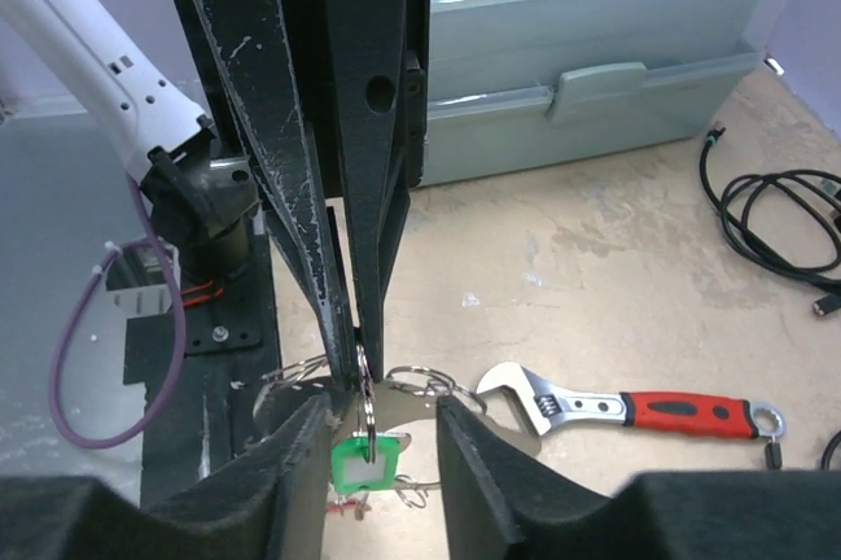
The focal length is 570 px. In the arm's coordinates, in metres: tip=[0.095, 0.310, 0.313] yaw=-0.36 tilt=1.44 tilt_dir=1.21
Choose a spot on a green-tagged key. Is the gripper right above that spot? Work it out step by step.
Green-tagged key: pixel (359, 475)
Going straight down, the gripper lands at: (381, 439)
Offset right in the image: about -0.007 m
Offset up in the image: about -0.007 m
Image right, in the arm's axes = (cos(yaw), sin(yaw)) = (cos(-0.36), sin(-0.36)) = (0.936, -0.352)
Image up, in the arm's axes = (-sin(yaw), cos(yaw)) = (0.352, 0.936)
Move = offset right * image right + offset up * image up = -0.007 * (0.936, -0.352) + (-0.007) * (0.352, 0.936) = (-0.009, -0.004) m
Target = tip + move = (0.095, 0.310) + (-0.009, -0.004) = (0.086, 0.306) m
Length of the move = sqrt((-0.009)^2 + (-0.004)^2) = 0.010 m
Lined up (within 0.02 m)? 0.010 < 0.02, so yes
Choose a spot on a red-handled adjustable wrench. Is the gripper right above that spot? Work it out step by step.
Red-handled adjustable wrench: pixel (680, 412)
Going straight down, the gripper lands at: (381, 439)
Offset right in the image: about 0.247 m
Offset up in the image: about 0.121 m
Image right, in the arm's axes = (cos(yaw), sin(yaw)) = (cos(-0.36), sin(-0.36)) = (0.936, -0.352)
Image up, in the arm's axes = (-sin(yaw), cos(yaw)) = (0.352, 0.936)
Move = offset right * image right + offset up * image up = 0.247 * (0.936, -0.352) + 0.121 * (0.352, 0.936) = (0.274, 0.026) m
Target = tip + move = (0.095, 0.310) + (0.274, 0.026) = (0.369, 0.336) m
Length of the move = sqrt(0.274^2 + 0.026^2) = 0.275 m
Lined up (within 0.02 m)? 0.275 >= 0.02, so no
